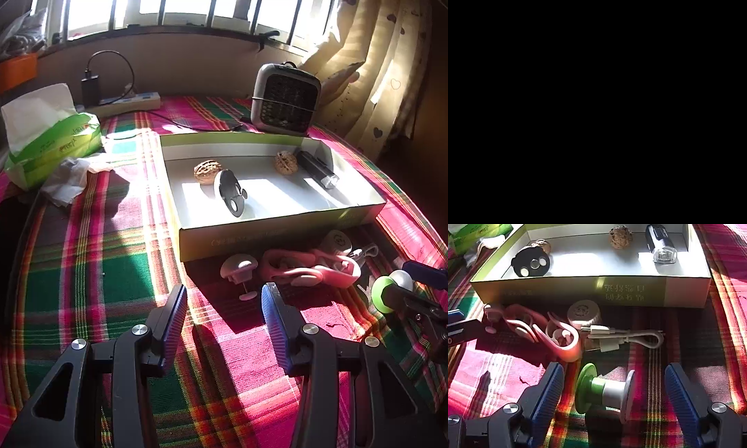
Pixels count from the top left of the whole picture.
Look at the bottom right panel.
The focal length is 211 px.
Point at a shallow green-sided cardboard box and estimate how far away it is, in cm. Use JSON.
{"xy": [579, 289], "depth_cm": 17.8}
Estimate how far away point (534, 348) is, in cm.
17.1
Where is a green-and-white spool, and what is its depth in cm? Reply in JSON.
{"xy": [605, 393], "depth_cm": 11.4}
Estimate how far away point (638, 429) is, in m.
0.118
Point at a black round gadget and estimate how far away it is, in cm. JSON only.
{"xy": [531, 264], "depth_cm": 21.7}
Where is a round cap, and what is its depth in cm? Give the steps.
Location: (583, 313)
Edges: (567, 318), (599, 309)
Apparent span = √((599 − 567)² + (318 − 309)²) = 33 px
Physical span ≈ 2.6 cm
Distance from the camera = focal length × physical span ÷ apparent span = 211 × 2.6 ÷ 33 = 16.6 cm
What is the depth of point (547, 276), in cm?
17.2
